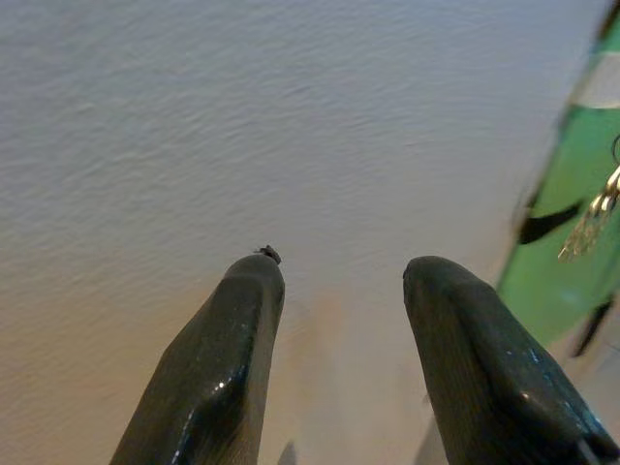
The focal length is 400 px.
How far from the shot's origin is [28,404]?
4.28 inches

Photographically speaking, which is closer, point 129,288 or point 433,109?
point 129,288

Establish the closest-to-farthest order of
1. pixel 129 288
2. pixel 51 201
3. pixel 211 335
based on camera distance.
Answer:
pixel 211 335, pixel 51 201, pixel 129 288

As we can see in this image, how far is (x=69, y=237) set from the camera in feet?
0.309

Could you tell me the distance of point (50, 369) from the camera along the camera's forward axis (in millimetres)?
108

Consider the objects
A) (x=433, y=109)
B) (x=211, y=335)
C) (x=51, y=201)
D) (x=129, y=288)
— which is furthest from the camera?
(x=433, y=109)

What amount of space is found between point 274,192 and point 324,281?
50mm

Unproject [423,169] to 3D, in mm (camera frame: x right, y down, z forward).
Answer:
(48, -28, 166)

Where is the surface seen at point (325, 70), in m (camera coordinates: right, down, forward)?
(0.004, -0.048, 0.113)

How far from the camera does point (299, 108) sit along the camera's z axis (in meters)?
0.114

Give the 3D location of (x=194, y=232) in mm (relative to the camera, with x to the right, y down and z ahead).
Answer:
(-33, -1, 112)

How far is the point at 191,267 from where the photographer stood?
4.62 inches

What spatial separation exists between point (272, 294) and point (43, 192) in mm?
56

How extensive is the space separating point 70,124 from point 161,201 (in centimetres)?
2.7

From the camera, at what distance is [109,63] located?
82 millimetres

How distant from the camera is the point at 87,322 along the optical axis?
0.107 meters

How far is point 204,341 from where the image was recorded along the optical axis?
0.064m

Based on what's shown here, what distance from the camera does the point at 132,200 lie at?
9.8 cm

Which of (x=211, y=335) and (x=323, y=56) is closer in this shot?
(x=211, y=335)

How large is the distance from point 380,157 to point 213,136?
0.221 ft

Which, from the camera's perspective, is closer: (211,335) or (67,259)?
(211,335)

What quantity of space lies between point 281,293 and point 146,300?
0.041 metres
